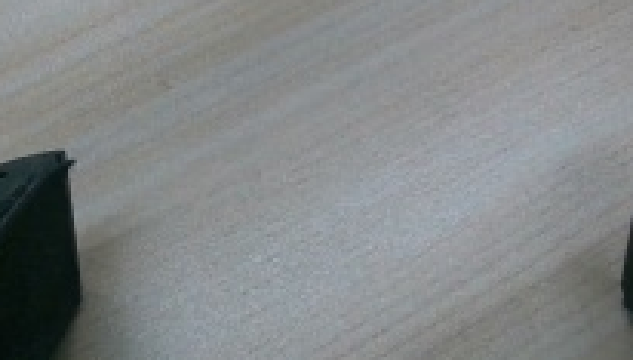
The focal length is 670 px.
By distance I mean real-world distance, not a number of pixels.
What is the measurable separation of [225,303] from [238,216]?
0.047 ft

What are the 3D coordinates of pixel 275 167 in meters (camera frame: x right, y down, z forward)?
(-0.007, -0.002, 0.114)

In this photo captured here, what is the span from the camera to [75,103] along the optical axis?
11.8 cm

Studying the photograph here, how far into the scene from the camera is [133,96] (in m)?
0.12

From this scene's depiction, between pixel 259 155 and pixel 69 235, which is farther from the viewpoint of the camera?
pixel 259 155

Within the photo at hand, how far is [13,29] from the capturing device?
0.12 metres

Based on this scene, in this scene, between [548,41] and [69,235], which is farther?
[548,41]

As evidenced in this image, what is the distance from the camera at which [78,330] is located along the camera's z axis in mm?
101

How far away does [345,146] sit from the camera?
0.12 meters

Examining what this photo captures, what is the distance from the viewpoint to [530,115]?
4.69 inches

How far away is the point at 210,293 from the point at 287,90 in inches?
1.53

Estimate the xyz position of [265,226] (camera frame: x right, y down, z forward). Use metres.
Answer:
(-0.008, 0.007, 0.109)

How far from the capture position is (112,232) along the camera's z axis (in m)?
0.11

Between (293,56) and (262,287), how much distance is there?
4.4cm

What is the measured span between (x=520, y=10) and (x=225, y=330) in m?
0.08

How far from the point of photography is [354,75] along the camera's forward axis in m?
0.12

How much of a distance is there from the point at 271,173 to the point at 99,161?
0.097 ft

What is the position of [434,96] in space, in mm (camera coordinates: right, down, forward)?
(21, -15, 120)

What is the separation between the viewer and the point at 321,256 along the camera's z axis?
107mm

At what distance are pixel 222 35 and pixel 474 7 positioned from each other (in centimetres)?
4.9
